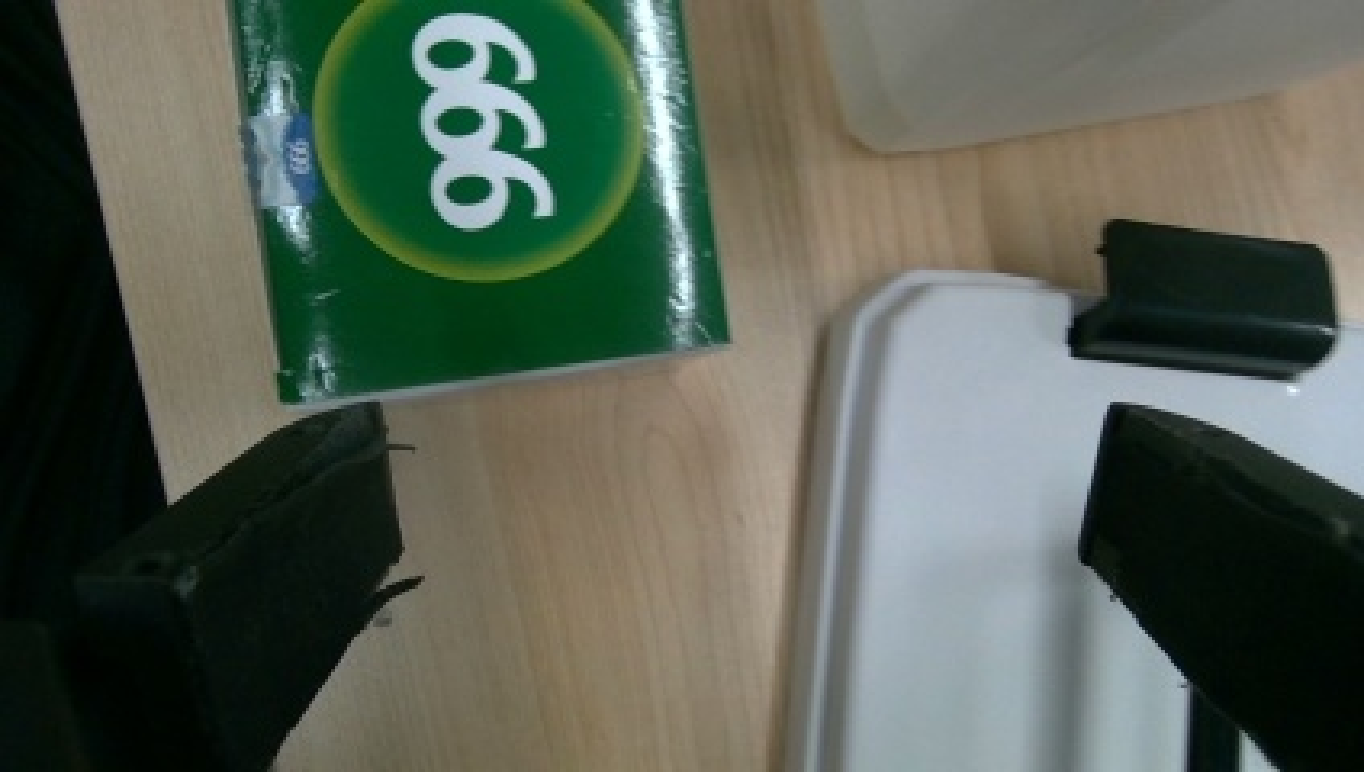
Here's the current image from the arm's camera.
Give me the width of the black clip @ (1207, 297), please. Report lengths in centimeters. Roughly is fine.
4 centimeters.
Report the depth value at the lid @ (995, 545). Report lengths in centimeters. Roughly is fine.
18 centimeters.
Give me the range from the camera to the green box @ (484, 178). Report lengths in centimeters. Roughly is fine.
12 centimeters.
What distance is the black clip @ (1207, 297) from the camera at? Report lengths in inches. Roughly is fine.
7 inches.
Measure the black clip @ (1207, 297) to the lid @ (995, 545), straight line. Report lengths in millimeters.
83 millimeters.
